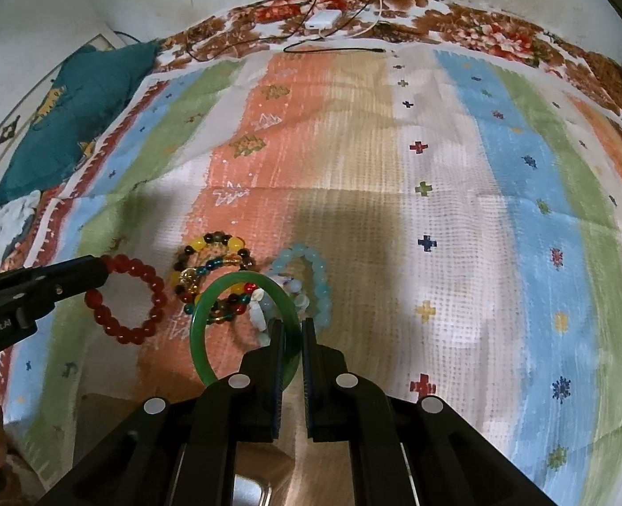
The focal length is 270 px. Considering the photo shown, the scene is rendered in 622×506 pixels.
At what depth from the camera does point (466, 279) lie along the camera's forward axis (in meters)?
0.186

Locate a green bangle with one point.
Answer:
(209, 302)

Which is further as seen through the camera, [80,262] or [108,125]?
[108,125]

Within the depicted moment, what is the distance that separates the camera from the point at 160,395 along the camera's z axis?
176mm

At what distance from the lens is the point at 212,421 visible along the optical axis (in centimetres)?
5.8

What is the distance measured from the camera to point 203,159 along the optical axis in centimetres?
29.1

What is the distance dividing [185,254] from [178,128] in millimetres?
254

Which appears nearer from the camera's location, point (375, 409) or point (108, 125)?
point (375, 409)

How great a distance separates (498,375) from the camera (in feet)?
0.479

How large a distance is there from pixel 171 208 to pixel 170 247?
55 mm

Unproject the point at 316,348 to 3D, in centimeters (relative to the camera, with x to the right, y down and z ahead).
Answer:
(0.2, 3.4, 9.5)

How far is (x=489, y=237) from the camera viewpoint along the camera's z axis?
0.644 feet

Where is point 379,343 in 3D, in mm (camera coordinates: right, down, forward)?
(48, 62, 177)

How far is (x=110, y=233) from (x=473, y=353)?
15.81 inches

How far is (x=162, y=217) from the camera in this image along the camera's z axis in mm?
271

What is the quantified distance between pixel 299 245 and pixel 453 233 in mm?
131

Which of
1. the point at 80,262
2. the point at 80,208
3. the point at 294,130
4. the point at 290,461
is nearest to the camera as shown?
the point at 80,262

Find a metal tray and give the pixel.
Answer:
(253, 501)

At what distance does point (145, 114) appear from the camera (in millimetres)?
437
